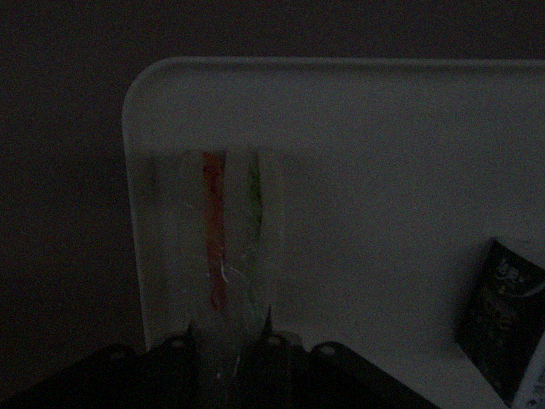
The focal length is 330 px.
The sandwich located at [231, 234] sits 144 mm from the camera.
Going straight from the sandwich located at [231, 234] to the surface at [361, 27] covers 128 mm.
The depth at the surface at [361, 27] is 173 mm.
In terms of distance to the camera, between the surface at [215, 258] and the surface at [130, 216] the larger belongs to the surface at [130, 216].
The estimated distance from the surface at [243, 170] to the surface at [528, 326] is 158 mm.
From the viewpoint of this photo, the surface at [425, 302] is 210 mm away.
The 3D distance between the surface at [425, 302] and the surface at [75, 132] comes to 238 mm.
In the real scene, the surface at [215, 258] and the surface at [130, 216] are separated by 94 mm, point to point.
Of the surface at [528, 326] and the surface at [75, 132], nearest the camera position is the surface at [528, 326].
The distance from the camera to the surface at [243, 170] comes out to 167 mm.
